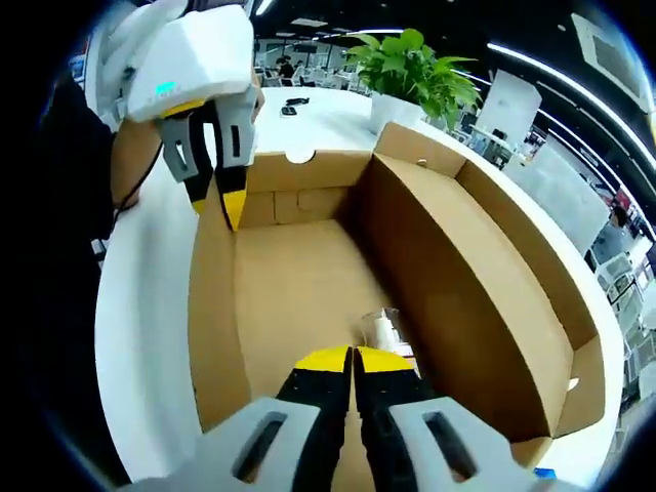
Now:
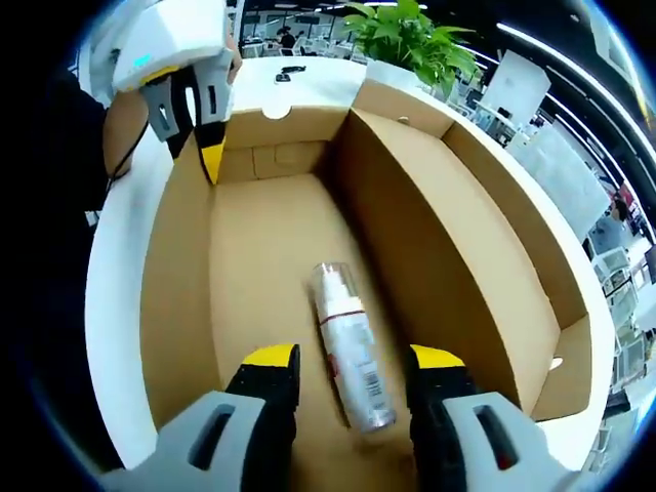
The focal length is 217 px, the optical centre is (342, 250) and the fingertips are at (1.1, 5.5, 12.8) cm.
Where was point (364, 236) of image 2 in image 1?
[392, 282]
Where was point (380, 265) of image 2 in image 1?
[410, 310]
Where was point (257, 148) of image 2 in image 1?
[279, 192]
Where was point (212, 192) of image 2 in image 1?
[233, 238]
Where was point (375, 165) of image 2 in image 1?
[400, 210]
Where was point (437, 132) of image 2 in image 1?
[451, 172]
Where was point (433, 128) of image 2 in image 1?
[448, 168]
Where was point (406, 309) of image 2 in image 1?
[434, 346]
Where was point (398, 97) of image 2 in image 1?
[418, 141]
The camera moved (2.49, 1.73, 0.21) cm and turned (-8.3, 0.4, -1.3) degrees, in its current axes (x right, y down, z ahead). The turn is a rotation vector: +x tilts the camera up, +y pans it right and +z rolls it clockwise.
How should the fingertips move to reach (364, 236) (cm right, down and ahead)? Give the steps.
Same point in image 1: (392, 282)
Lens distortion: too large to triangulate
Depth: about 21.1 cm
Right of the camera = (x - centre x) * depth / focal length = (364 - 342) * 21.1 / 217 = 2.1 cm
Down from the camera = (y - centre y) * depth / focal length = (236 - 250) * 21.1 / 217 = -1.4 cm
Offset = (right, down, depth) - fingertips = (2.1, -1.4, 21.1) - (1.1, 5.5, 12.8) = (1.0, -6.9, 8.3) cm
Between the fingers? no
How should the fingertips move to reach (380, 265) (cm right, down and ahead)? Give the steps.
Same point in image 1: (410, 310)
Lens distortion: too large to triangulate
Depth: about 18.9 cm
Right of the camera = (x - centre x) * depth / focal length = (380 - 342) * 18.9 / 217 = 3.3 cm
Down from the camera = (y - centre y) * depth / focal length = (265 - 250) * 18.9 / 217 = 1.3 cm
Offset = (right, down, depth) - fingertips = (3.3, 1.3, 18.9) - (1.1, 5.5, 12.8) = (2.2, -4.2, 6.1) cm
Between the fingers? no
